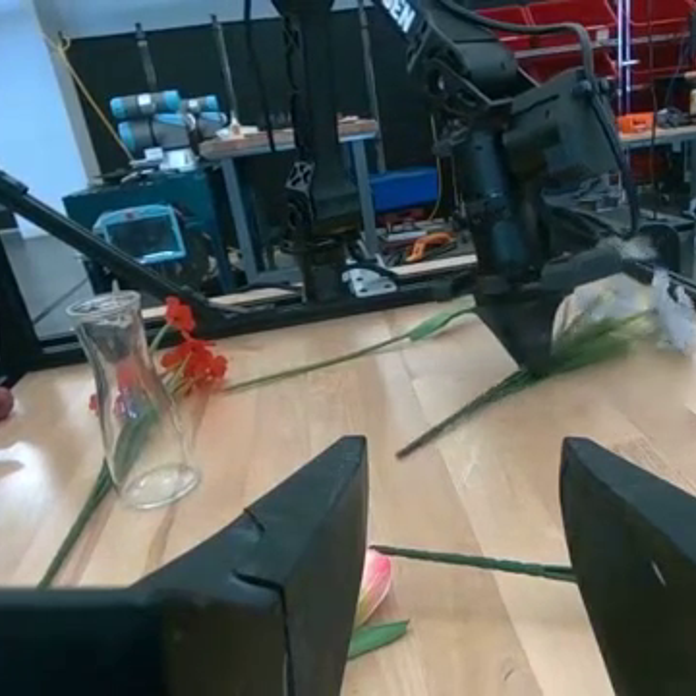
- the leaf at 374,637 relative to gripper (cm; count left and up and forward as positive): [+3, -18, +14]
